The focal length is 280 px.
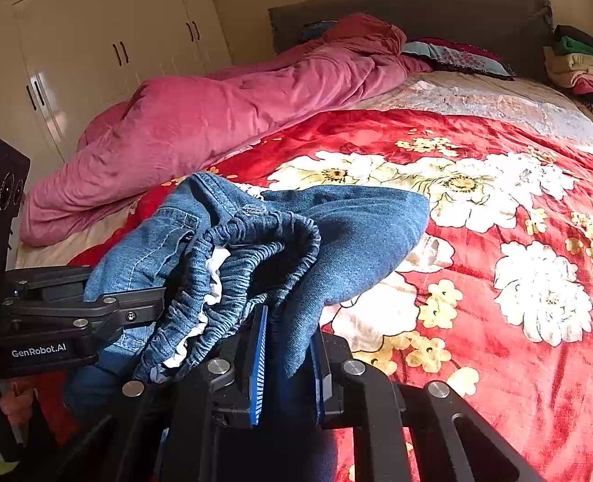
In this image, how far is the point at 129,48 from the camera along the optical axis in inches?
62.55

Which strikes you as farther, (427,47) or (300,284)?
(427,47)

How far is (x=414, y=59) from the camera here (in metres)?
1.114

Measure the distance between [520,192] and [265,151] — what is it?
41.3cm

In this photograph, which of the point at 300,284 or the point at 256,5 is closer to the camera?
the point at 300,284

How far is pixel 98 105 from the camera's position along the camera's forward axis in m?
1.582

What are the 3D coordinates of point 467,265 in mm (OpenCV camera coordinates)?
(139, 19, 195)

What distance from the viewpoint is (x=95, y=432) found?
4.3cm

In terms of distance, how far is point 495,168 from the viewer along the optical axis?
11.55 inches

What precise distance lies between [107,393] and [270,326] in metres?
0.091

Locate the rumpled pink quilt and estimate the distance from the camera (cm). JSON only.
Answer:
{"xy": [220, 127], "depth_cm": 48.9}

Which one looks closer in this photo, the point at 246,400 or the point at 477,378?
the point at 246,400

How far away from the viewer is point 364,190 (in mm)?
160

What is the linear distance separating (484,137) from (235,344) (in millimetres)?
503

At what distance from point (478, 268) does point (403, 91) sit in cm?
77.4

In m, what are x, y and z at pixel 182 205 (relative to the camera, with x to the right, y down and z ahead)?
(-0.075, -0.023, 0.172)

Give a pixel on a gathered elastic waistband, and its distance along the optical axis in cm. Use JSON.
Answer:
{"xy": [242, 263], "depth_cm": 12.4}

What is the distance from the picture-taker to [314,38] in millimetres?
1596

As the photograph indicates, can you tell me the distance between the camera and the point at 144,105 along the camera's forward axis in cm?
39.9
